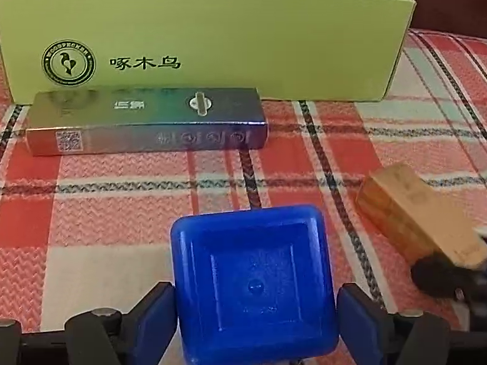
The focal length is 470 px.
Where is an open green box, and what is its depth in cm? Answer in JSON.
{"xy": [200, 32], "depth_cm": 27.5}
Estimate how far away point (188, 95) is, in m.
0.281
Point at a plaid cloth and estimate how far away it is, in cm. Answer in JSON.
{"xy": [13, 232], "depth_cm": 21.8}
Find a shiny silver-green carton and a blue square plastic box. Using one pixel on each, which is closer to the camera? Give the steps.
Shiny silver-green carton: at (147, 129), depth ~ 26.0 cm
Blue square plastic box: at (254, 285), depth ~ 14.4 cm
Depths: 14.4 < 26.0
Closer: blue square plastic box
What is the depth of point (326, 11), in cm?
27.6
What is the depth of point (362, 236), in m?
0.248
